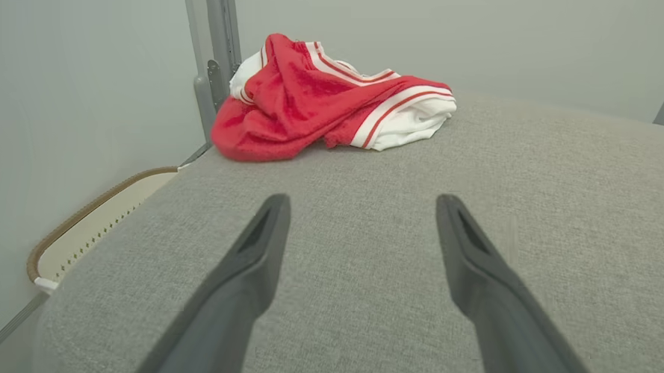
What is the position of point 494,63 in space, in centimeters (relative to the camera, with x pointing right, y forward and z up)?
(34.7, 75.9, 26.4)

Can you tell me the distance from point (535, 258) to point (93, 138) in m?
0.645

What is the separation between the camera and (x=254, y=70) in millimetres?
434

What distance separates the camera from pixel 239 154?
344mm

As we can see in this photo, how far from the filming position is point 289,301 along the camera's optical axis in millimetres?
226

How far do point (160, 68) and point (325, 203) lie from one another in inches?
23.39

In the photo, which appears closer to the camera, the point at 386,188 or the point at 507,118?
the point at 386,188

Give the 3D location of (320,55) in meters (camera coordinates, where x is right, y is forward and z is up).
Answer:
(-0.013, 0.407, 0.146)

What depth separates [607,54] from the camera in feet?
2.228

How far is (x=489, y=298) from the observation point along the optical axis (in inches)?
2.80

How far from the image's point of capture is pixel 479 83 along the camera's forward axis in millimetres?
791

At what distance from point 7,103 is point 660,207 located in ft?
2.327

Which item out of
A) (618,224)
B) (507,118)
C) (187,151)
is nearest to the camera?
(618,224)

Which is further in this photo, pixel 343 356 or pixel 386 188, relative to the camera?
pixel 386 188

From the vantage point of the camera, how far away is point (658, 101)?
0.691m

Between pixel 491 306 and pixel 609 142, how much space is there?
405mm

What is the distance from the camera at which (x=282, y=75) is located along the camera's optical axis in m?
0.367

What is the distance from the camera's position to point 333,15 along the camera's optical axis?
2.677 ft

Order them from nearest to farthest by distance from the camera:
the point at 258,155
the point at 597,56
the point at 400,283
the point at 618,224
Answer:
the point at 400,283, the point at 618,224, the point at 258,155, the point at 597,56

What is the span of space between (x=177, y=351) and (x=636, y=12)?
2.920 ft

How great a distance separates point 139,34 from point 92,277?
0.553 meters

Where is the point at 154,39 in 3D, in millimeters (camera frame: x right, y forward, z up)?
(-334, 694, 278)

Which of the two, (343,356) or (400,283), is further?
(400,283)
